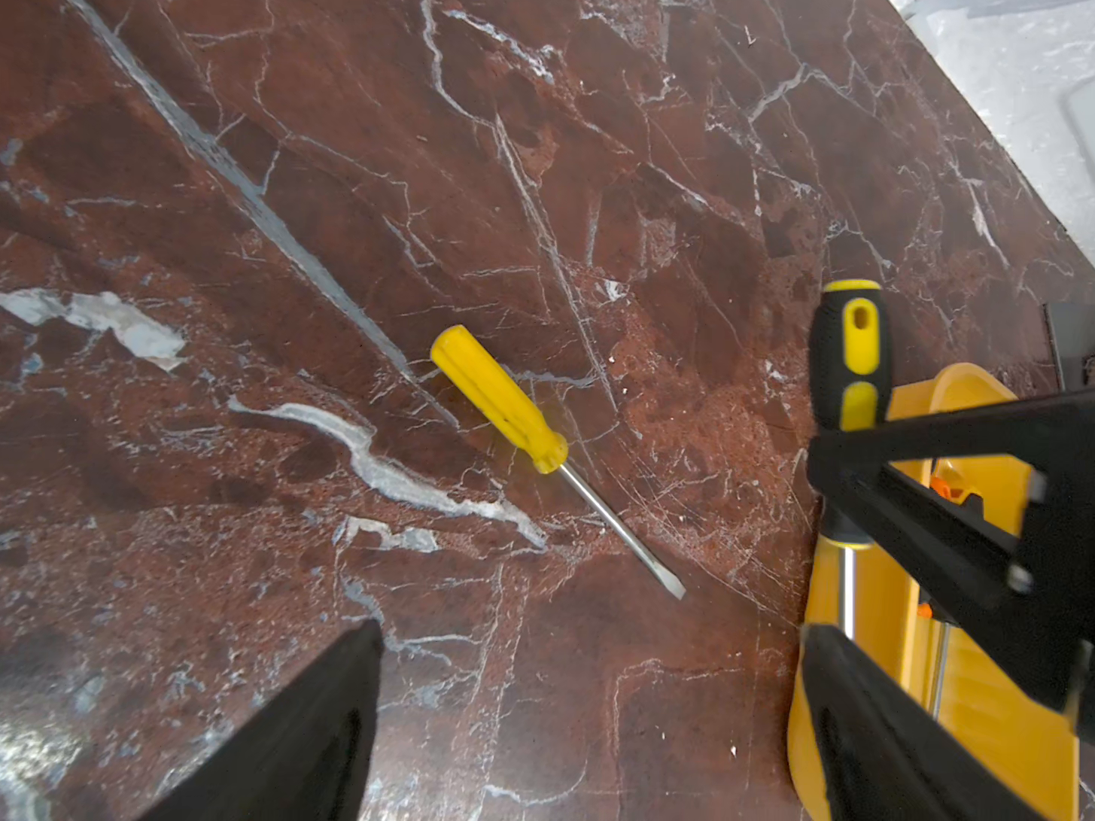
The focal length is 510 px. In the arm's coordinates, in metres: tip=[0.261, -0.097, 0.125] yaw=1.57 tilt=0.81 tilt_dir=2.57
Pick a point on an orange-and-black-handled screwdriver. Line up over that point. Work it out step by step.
Orange-and-black-handled screwdriver: pixel (850, 355)
Where the gripper would land: (438, 559)
Gap right in the picture ≈ 0.103 m
Gap up in the picture ≈ 0.065 m
Picture right, in the arm's axes = (cos(yaw), sin(yaw)) = (cos(1.57), sin(1.57)) = (0.001, 1.000)
Picture up, in the arm's axes = (-sin(yaw), cos(yaw)) = (-1.000, 0.001)
Move = gap right × picture right + gap up × picture up = 0.103 × (0.001, 1.000) + 0.065 × (-1.000, 0.001) = (-0.065, 0.103) m
Goal = tip + move = (0.261, -0.097) + (-0.065, 0.103) = (0.196, 0.006) m
Length of the move = √((-0.065)² + 0.103²) = 0.122 m
Lined up already (within 0.02 m)? 0.122 ≥ 0.02, so no
